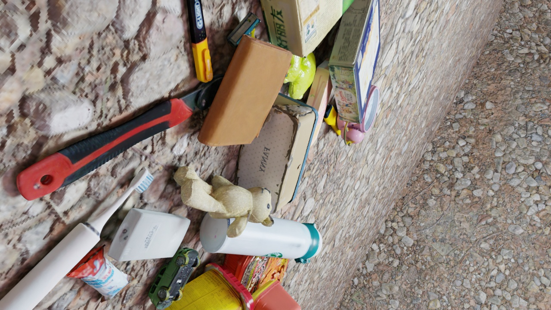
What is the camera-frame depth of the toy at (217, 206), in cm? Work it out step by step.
Edge pixels: (174, 179), (272, 207)
Physical size parallel to the image plane: about 13.3 cm
Size in pixels = sqrt((272 - 174)^2 + (207 - 179)^2) = 102 px
Focal length: about 390 px
Depth = focal length * physical size / size in pixels = 390 * 13.3 / 102 = 50.9 cm
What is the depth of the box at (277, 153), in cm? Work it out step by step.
Edge pixels: (307, 104), (273, 212)
Physical size parallel to the image plane: about 16.9 cm
Size in pixels = sqrt((307 - 273)^2 + (212 - 104)^2) = 113 px
Depth = focal length * physical size / size in pixels = 390 * 16.9 / 113 = 58.3 cm
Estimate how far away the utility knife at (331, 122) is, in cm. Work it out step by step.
Edge pixels: (330, 104), (336, 134)
Physical size parallel to the image plane: about 6.7 cm
Size in pixels = sqrt((336 - 330)^2 + (134 - 104)^2) = 31 px
Depth = focal length * physical size / size in pixels = 390 * 6.7 / 31 = 84.3 cm
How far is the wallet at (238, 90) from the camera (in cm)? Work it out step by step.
Edge pixels: (268, 43), (222, 146)
Physical size parallel to the image plane: about 13.6 cm
Size in pixels = sqrt((268 - 222)^2 + (146 - 43)^2) = 113 px
Depth = focal length * physical size / size in pixels = 390 * 13.6 / 113 = 46.9 cm
